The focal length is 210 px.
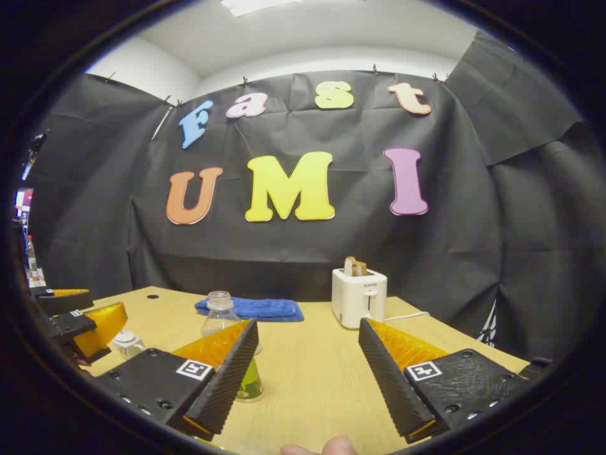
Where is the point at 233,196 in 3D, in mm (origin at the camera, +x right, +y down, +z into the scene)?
(-306, -155, 840)

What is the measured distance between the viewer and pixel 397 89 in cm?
79.8

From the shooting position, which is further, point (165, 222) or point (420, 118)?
point (165, 222)

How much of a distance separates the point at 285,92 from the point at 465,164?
1.038 m

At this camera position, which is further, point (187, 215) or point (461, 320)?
point (187, 215)

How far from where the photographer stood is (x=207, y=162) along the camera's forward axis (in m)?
0.906

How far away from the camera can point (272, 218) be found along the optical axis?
0.791 metres

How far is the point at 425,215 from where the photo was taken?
66.4 centimetres

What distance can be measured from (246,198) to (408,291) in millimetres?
784

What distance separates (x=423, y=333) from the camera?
37.8 centimetres

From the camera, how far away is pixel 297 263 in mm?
746

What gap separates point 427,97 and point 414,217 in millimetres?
827

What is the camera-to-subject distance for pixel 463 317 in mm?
563

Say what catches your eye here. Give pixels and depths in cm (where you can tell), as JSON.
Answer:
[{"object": "teapot", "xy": [127, 344]}, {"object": "bottle", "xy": [219, 314], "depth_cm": 20.3}]

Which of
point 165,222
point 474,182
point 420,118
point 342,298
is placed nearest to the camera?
point 342,298

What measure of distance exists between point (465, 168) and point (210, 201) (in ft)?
3.764

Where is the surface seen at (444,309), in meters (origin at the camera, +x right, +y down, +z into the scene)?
(0.562, 0.368, 0.598)

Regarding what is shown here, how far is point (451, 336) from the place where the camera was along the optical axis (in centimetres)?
32.1
